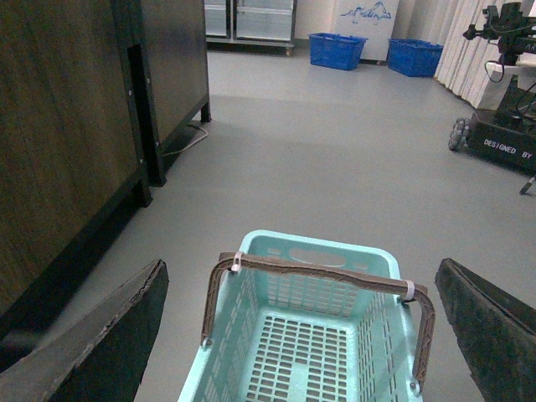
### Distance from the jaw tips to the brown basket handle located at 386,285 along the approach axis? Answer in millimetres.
207

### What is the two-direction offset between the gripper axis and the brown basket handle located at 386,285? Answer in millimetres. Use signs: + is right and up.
+125, -223

